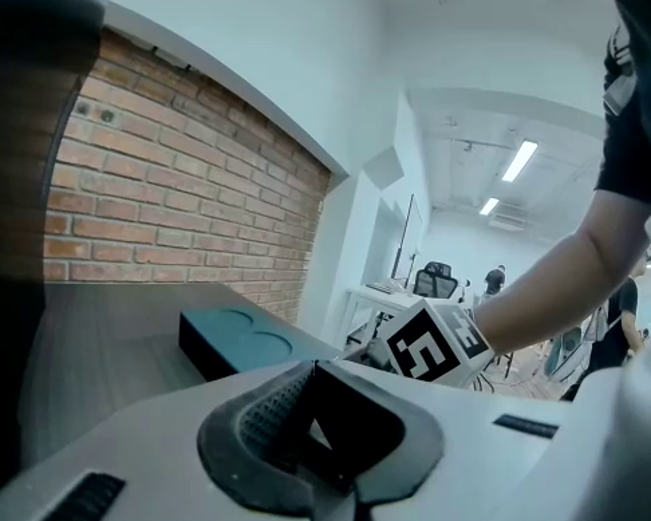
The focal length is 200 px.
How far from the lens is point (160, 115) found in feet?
1.305

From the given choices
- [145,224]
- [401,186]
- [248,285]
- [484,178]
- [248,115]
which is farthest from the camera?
[484,178]

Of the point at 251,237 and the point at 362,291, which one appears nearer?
the point at 251,237

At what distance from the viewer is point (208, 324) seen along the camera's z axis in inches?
11.48

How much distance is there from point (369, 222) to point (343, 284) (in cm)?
46.9

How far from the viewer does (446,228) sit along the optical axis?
4696 millimetres

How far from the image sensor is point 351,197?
112.2cm

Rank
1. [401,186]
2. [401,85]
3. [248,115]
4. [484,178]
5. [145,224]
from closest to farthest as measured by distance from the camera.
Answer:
1. [145,224]
2. [248,115]
3. [401,85]
4. [401,186]
5. [484,178]

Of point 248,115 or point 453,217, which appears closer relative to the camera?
point 248,115

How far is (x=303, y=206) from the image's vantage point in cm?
105.1

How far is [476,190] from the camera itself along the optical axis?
3988 millimetres

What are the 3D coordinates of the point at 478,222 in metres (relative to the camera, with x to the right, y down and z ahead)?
(3.781, -0.923, 4.340)

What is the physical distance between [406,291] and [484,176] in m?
3.483

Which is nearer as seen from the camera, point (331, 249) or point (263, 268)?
point (263, 268)

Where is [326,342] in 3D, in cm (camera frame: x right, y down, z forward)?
(0.8, 52.3, 124.0)

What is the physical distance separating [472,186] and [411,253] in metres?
2.835

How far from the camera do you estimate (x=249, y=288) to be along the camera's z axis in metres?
0.866

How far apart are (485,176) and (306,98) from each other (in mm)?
4299

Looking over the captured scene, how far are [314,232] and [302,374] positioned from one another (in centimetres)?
112.1

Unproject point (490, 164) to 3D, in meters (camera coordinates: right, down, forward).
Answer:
(2.971, -1.716, 2.891)

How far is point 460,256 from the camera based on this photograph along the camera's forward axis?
14.859ft

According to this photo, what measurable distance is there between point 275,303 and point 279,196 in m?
0.549

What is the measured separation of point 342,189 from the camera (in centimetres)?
114.5
